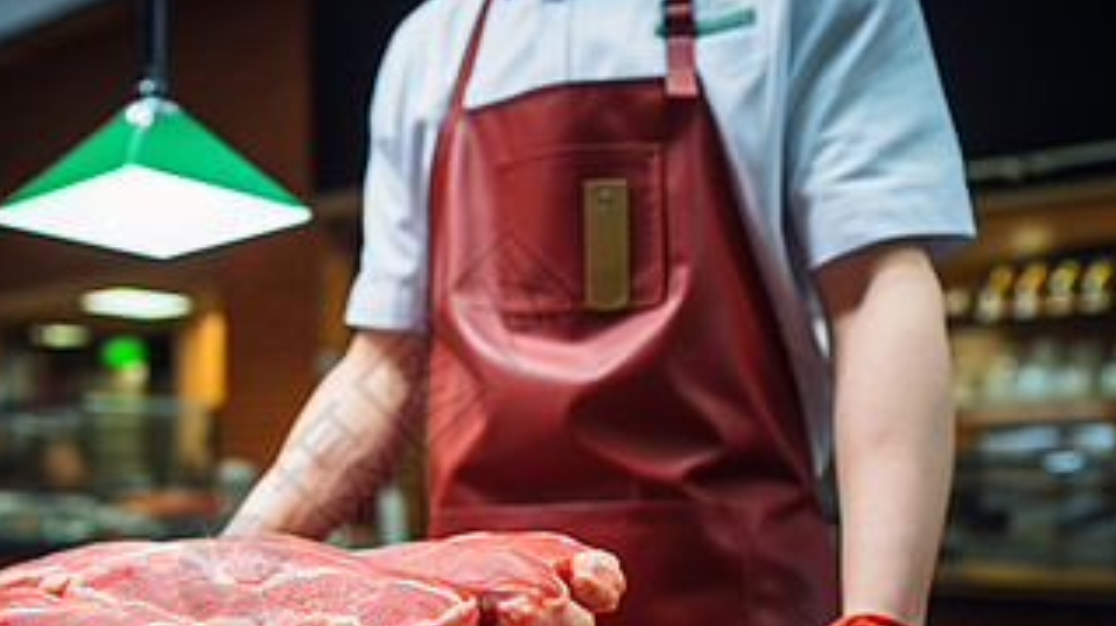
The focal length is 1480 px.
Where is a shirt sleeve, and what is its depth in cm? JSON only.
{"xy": [397, 194], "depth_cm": 130.4}
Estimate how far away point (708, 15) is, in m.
1.107
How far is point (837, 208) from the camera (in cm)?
106.1
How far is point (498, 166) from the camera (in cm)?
117.9
